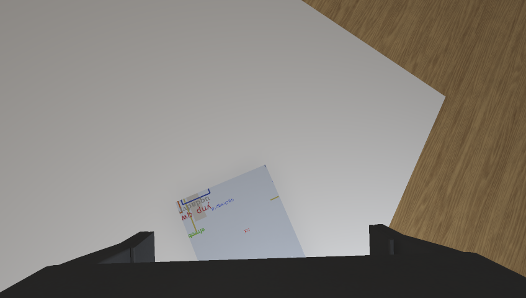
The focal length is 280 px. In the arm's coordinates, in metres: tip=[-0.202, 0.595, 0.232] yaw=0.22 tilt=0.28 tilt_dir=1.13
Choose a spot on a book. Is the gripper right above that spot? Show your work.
Book: pixel (240, 220)
Spot straight below the gripper: (229, 223)
Error right in the image ~ 0.016 m
Error up in the image ~ 0.003 m
Image right, in the arm's axes = (cos(yaw), sin(yaw)) = (cos(0.22), sin(0.22)) = (0.976, 0.218)
Image up, in the arm's axes = (-sin(yaw), cos(yaw)) = (-0.218, 0.976)
Move = error right * image right + error up * image up = 0.016 * (0.976, 0.218) + 0.003 * (-0.218, 0.976) = (0.015, 0.006) m
New position = tip + move = (-0.202, 0.595) + (0.015, 0.006) = (-0.187, 0.601) m
Distance to move = sqrt(0.015**2 + 0.006**2) = 0.016 m
Lined up (within 0.02 m)? 0.016 < 0.02, so yes
